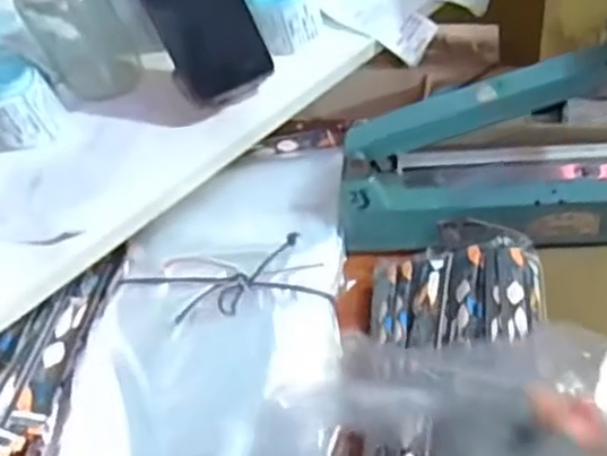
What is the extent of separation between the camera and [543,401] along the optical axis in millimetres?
360

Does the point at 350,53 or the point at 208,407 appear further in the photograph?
the point at 350,53

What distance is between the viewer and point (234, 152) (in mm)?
648

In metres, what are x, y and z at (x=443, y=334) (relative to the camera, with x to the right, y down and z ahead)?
(0.115, 0.087, 0.562)

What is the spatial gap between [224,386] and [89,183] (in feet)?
0.665

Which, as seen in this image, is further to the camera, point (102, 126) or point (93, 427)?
point (102, 126)

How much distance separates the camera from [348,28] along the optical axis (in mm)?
697

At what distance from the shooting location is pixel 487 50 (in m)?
0.692

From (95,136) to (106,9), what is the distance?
0.124 m

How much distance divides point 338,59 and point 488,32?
151 mm

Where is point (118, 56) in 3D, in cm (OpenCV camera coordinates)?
(-16.1, -15.6, 70.6)

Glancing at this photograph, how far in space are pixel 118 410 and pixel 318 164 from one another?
0.284 metres

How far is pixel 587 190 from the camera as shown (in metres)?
0.586

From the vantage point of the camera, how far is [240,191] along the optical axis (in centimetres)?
69.2

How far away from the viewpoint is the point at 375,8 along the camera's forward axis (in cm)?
70.3

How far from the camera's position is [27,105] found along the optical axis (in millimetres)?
658

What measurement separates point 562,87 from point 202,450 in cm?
39.8

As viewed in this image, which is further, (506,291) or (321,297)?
(321,297)

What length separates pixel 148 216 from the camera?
616 mm

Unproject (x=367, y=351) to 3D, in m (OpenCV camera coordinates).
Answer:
(0.056, 0.102, 0.584)

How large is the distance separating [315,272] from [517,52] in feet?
2.645
